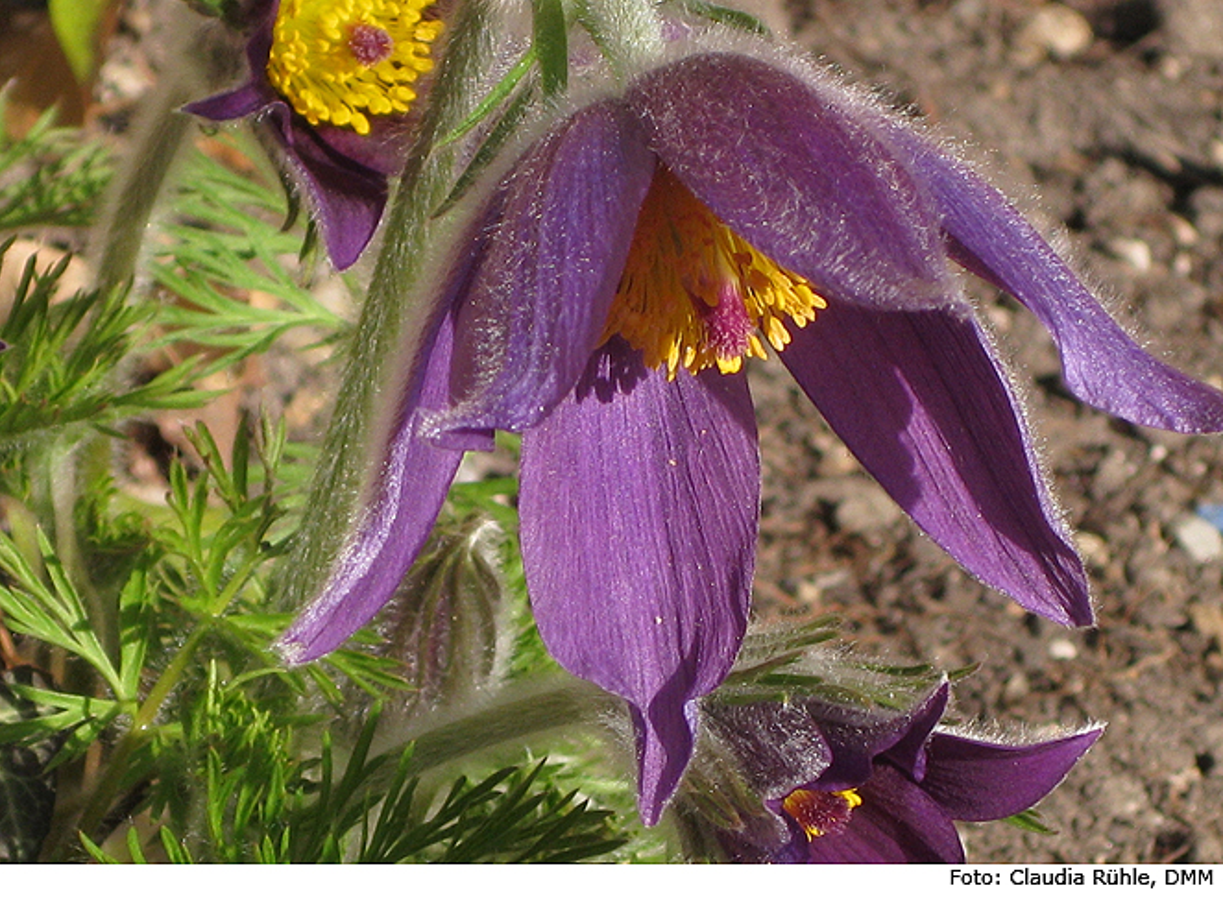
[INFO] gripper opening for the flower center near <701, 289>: 1.5 cm
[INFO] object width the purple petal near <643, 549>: 1.9 cm
